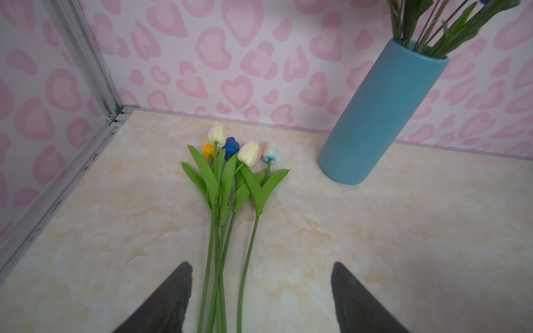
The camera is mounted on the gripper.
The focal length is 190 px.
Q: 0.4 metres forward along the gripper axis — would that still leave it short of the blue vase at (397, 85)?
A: No.
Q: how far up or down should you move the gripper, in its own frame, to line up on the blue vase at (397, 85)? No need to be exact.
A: Up by 7 centimetres.
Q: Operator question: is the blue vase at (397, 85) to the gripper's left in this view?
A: No.
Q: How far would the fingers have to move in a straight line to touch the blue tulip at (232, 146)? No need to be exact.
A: 27 centimetres.
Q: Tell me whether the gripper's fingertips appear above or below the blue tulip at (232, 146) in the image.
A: Below.
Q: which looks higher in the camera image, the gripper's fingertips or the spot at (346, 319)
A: The gripper's fingertips.
